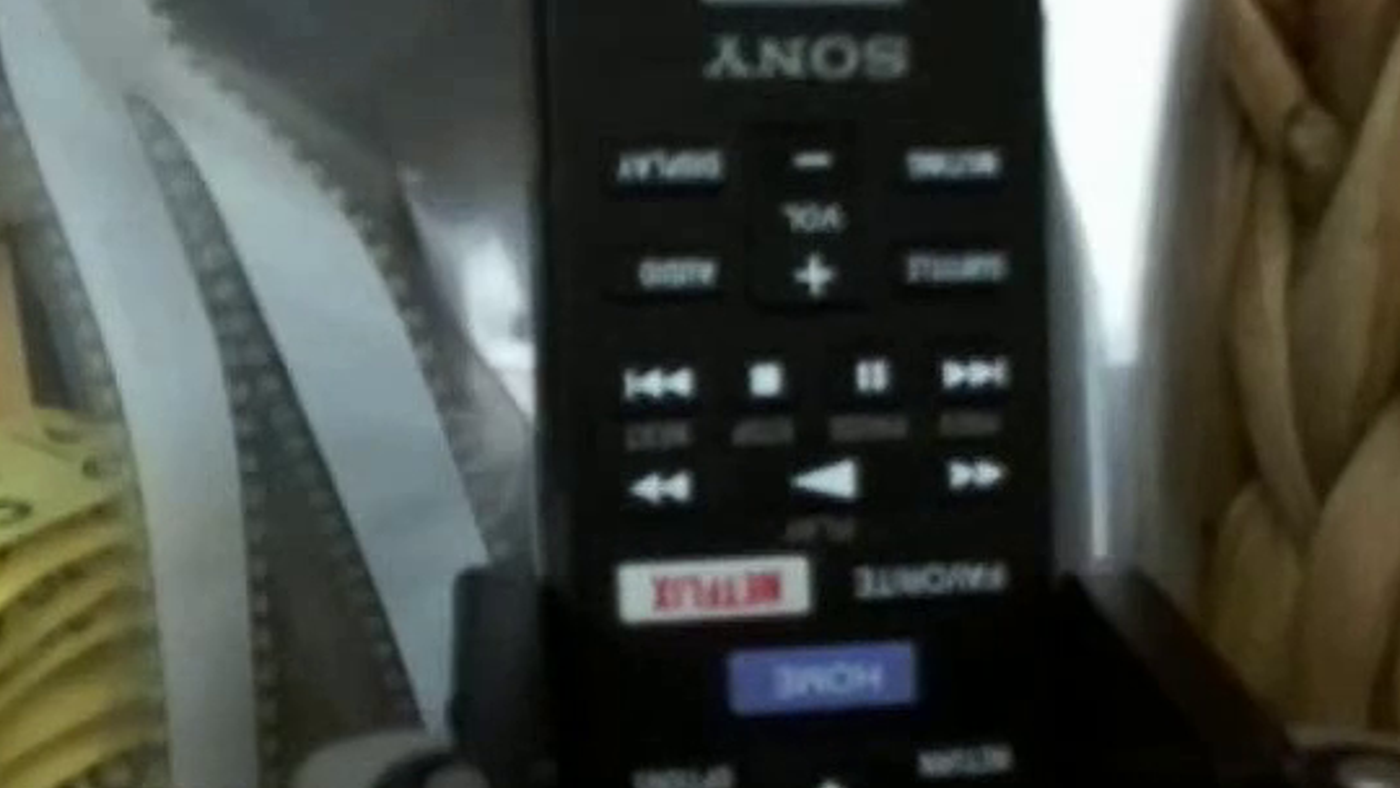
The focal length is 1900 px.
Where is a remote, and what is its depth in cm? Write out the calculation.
Pixel: (794, 309)
Edge pixels: (537, 491), (1048, 484)
Size in the image = √((1048 - 537)² + (491 - 484)²) = 511 px
Real size ≈ 4.1 cm
Distance = focal length · real size / size in the image = 1900 · 4.1 / 511 = 15.2 cm
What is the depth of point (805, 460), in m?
0.145
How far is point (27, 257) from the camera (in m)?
0.151
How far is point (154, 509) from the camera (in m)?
0.144
